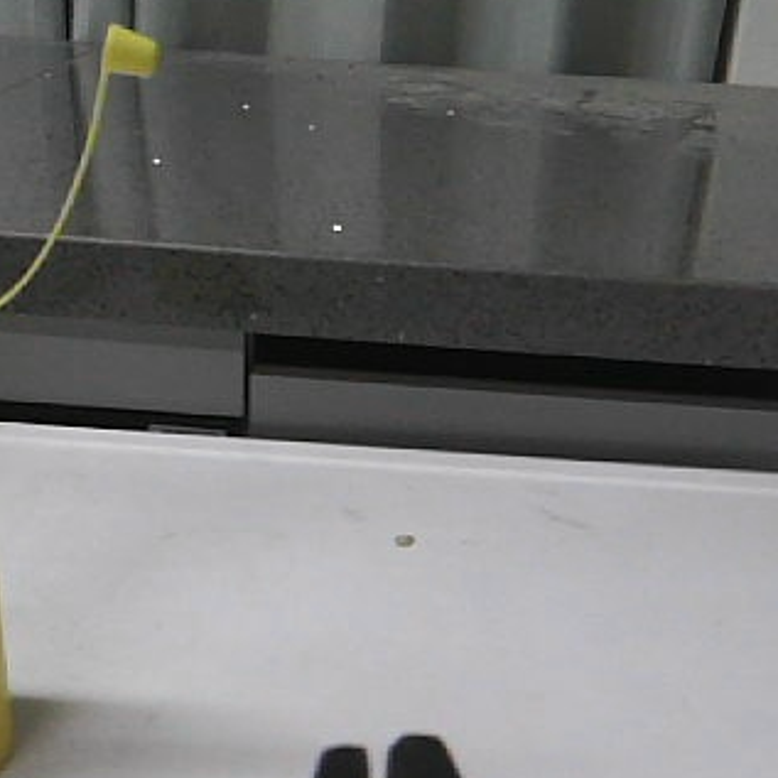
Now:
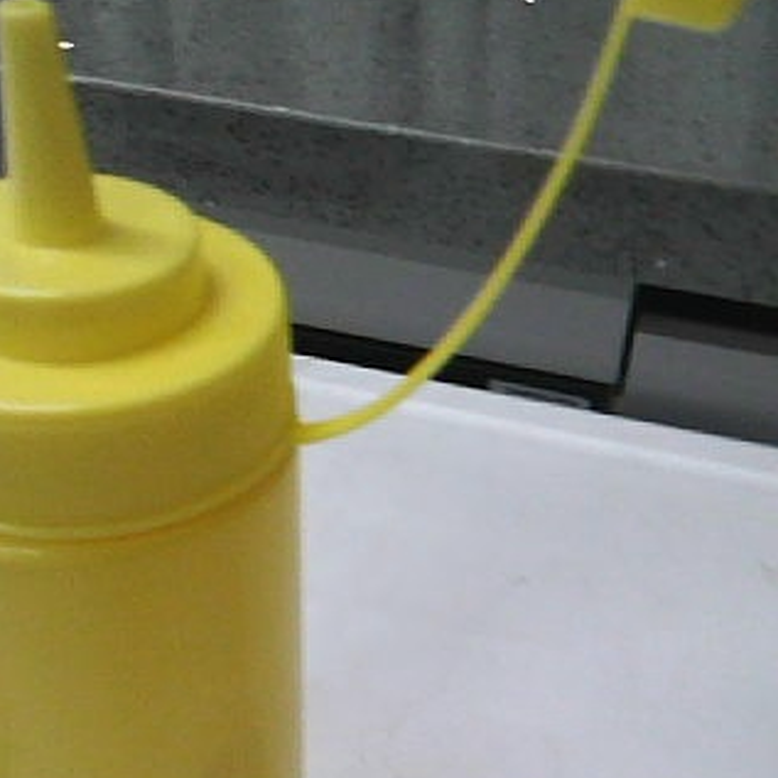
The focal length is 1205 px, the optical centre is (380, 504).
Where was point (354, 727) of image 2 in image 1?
[48, 626]
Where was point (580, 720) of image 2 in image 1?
[213, 605]
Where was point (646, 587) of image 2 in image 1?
[264, 531]
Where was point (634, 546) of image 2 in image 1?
[256, 509]
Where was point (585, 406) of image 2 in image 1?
[222, 434]
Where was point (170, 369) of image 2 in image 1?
out of view
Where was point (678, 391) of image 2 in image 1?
[289, 416]
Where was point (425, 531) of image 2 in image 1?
[101, 515]
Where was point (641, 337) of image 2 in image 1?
[256, 378]
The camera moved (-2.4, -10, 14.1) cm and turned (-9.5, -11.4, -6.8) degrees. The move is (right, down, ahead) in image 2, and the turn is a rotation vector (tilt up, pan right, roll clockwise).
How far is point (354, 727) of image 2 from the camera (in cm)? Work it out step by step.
Same point in image 1: (48, 626)
Lens distortion: small
With the camera's turn undone = (48, 626) rotated by (9.5, 11.4, 6.8) degrees = (296, 400)
Shift in y = 400 - 727 = -327 px
Pixels from centre = 400 - 504 = -104 px
Depth = (focal length * move down - pixels from centre * move ahead) / shift = (1205 * (-10) - (-104) * 14.1) / (-327) = (-12050 - (-1466.4)) / (-327) = -10583.6 / (-327) = 32.4 cm
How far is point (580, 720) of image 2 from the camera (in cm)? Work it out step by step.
Same point in image 1: (213, 605)
Lens distortion: small
With the camera's turn undone = (213, 605) rotated by (9.5, 11.4, 6.8) degrees = (455, 398)
Shift in y = 398 - 720 = -322 px
Pixels from centre = 398 - 504 = -106 px
Depth = (focal length * move down - pixels from centre * move ahead) / shift = (1205 * (-10) - (-106) * 14.1) / (-322) = (-12050 - (-1494.6)) / (-322) = -10555.4 / (-322) = 32.8 cm
